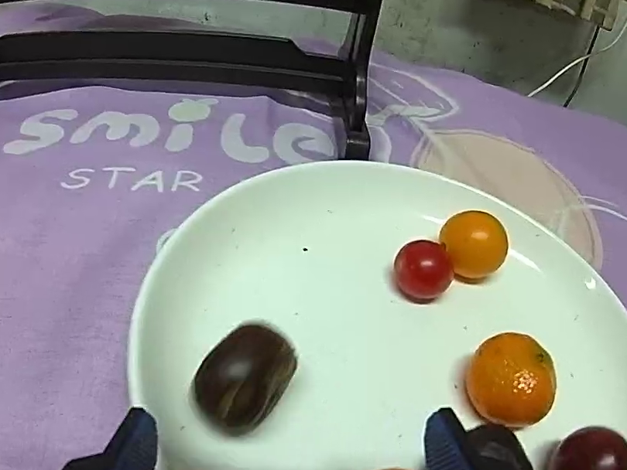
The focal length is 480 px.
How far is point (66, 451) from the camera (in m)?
0.163
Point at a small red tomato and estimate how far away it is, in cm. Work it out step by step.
Pixel: (423, 270)
Opposite edges: (405, 297), (439, 244)
Size in the image = √((439 − 405)² + (297 − 244)²) = 63 px
True size ≈ 3.2 cm
Depth = focal length × true size ÷ size in the image = 480 × 3.2 ÷ 63 = 24.4 cm
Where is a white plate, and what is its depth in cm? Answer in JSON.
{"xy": [305, 264], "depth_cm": 24.6}
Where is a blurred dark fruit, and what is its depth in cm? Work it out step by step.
Pixel: (244, 378)
Opposite edges: (205, 418), (285, 337)
Size in the image = √((285 − 205)² + (418 − 337)²) = 114 px
True size ≈ 4.0 cm
Depth = focal length × true size ÷ size in the image = 480 × 4.0 ÷ 114 = 16.8 cm
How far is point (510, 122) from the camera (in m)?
0.392
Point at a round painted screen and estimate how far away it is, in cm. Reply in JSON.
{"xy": [166, 56], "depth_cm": 32.4}
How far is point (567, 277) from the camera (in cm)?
24.9
